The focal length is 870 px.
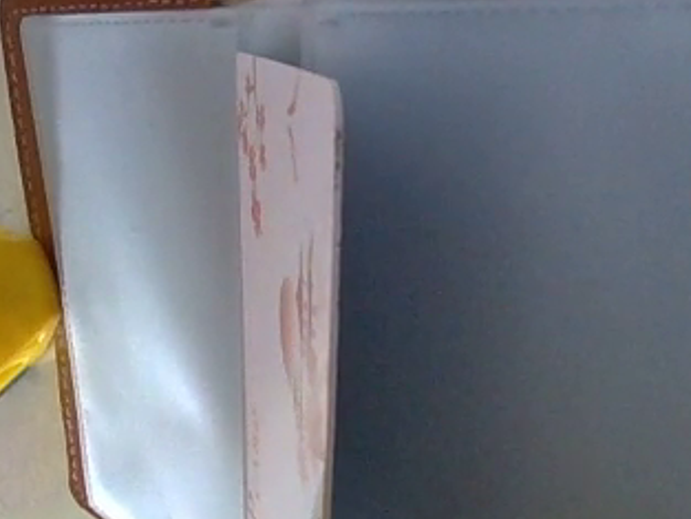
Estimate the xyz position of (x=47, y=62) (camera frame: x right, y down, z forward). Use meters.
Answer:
(-0.053, -0.035, 0.152)

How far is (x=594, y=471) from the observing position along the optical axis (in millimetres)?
84

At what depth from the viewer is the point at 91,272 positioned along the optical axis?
0.15m

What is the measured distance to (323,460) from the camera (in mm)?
86

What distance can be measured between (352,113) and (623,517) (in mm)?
51

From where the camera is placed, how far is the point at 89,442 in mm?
171

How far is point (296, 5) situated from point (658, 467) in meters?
0.07

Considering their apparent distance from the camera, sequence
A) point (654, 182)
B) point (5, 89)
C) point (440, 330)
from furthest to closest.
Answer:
point (5, 89)
point (440, 330)
point (654, 182)

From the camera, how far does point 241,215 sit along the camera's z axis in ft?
0.38

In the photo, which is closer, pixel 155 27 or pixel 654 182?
pixel 654 182

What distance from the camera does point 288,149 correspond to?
95mm

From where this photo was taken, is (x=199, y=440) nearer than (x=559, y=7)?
No

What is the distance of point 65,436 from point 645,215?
0.484 feet

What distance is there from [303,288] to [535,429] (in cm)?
2.8

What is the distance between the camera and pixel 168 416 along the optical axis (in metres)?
0.14

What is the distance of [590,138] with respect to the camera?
0.257ft

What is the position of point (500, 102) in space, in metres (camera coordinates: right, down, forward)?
(0.015, -0.015, 0.085)

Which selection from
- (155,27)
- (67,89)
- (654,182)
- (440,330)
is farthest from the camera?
(67,89)

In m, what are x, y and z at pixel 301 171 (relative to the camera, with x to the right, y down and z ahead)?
(-0.005, -0.009, 0.092)

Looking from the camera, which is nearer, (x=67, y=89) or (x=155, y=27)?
(x=155, y=27)

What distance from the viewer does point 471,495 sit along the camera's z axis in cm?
9.6

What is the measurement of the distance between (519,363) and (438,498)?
22mm

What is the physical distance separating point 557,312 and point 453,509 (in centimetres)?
2.8
